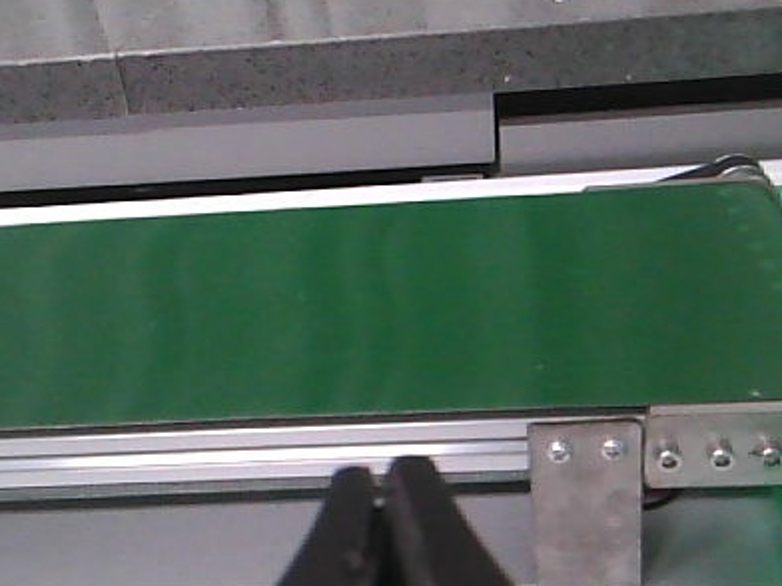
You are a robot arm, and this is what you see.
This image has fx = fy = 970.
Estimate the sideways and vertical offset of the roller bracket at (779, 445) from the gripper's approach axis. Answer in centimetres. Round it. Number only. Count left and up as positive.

-12, -8

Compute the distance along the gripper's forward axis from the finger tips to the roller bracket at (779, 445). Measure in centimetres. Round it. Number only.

15

